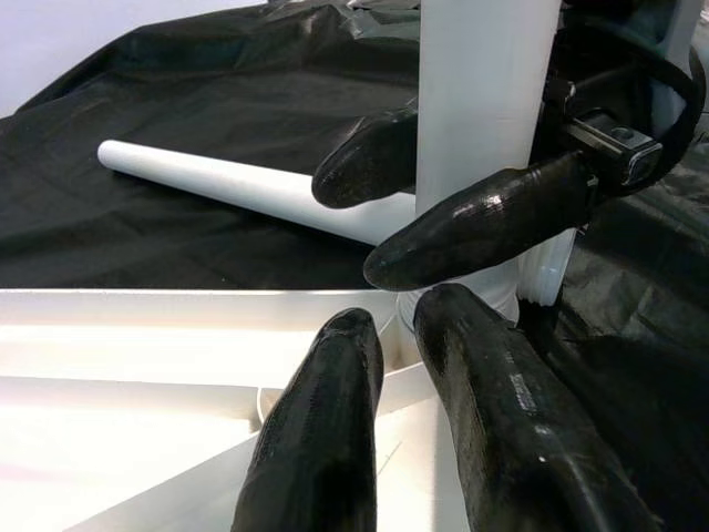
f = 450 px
How far away from the viewer does the surface at (654, 90) sit?
Options: 82 millimetres | 144 millimetres
144 millimetres

Can you see whether the surface at (277, 146) or the surface at (649, 360) is farther from the camera?
Options: the surface at (649, 360) | the surface at (277, 146)
the surface at (277, 146)

Depth estimate for the surface at (330, 401), please.
Options: 13 millimetres | 30 millimetres | 143 millimetres | 65 millimetres
65 millimetres

Compare the surface at (151, 152) with the surface at (34, 307): which one is closer to the camera?
Options: the surface at (151, 152) | the surface at (34, 307)
the surface at (34, 307)

the depth at the surface at (470, 335)?
Options: 113 millimetres | 168 millimetres | 76 millimetres
76 millimetres

